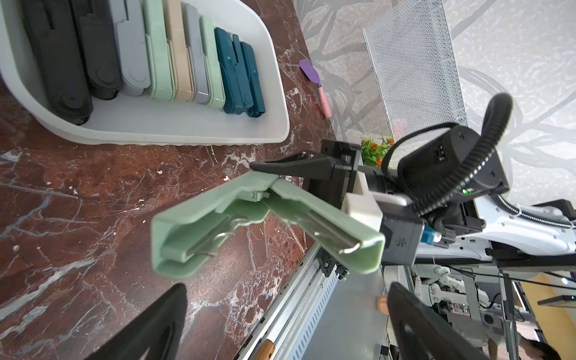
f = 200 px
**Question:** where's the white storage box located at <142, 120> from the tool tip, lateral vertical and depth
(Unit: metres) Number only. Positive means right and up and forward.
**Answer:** (-0.196, +0.030, +0.216)

